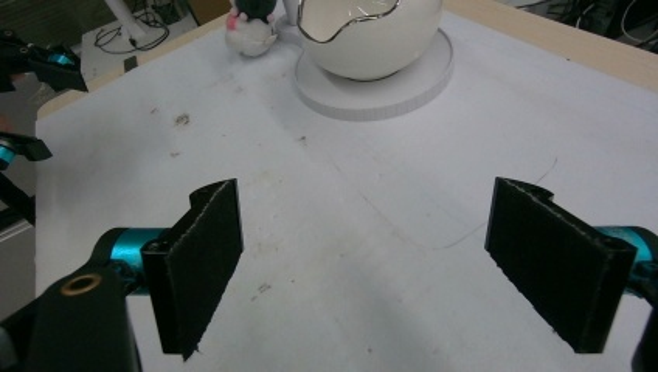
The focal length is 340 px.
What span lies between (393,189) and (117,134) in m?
0.330

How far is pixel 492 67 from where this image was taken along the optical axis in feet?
1.059

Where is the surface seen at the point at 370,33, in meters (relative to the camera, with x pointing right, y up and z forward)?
(0.033, 0.119, 0.264)

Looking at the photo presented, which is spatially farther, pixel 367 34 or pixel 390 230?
pixel 367 34

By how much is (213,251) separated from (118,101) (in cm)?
44.8

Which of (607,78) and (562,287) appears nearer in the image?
(562,287)

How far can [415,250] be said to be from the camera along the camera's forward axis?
22.5 cm

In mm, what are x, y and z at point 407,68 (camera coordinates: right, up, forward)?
(76, 112, 324)

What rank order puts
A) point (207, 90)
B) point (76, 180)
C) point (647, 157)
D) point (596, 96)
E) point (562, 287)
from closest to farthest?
point (562, 287)
point (647, 157)
point (596, 96)
point (76, 180)
point (207, 90)

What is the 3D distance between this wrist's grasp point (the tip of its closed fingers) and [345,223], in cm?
13.9

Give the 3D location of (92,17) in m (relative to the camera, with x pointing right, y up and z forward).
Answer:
(-1.507, 1.073, 2.136)

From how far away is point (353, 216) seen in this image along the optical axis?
25.3 centimetres

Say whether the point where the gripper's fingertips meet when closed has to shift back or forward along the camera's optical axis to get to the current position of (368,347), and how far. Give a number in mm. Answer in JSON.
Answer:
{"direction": "forward", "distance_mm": 82}

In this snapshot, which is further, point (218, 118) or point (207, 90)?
point (207, 90)

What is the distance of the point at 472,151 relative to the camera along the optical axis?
265 millimetres

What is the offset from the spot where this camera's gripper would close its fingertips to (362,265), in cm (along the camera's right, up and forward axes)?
(1.4, -4.7, 11.4)

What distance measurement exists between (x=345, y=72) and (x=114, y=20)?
8.315ft

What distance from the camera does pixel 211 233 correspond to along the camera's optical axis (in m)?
0.082

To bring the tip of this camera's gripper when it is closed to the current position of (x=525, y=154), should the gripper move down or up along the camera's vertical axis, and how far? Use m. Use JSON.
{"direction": "up", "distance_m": 0.030}

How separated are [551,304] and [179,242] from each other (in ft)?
0.277

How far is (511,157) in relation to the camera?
254mm

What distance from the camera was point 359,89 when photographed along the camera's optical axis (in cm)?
32.1

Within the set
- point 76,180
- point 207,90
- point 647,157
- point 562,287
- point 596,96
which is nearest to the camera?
point 562,287

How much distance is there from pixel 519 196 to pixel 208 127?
0.331 m

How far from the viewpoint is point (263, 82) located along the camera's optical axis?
15.41 inches

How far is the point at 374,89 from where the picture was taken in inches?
12.41

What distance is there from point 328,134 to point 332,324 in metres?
0.171
